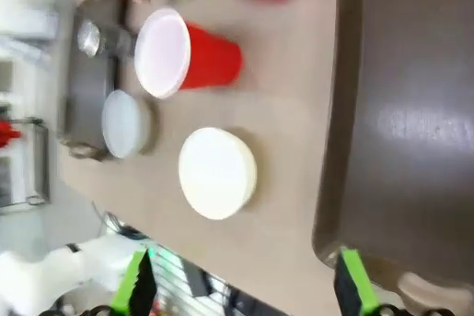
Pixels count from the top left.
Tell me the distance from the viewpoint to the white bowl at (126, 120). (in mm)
535 millimeters
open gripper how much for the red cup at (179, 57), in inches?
3.4 inches
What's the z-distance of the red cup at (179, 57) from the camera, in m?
0.340 meters
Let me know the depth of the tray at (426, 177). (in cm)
28.4 centimeters
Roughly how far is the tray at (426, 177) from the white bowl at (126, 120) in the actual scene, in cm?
45.3 centimeters
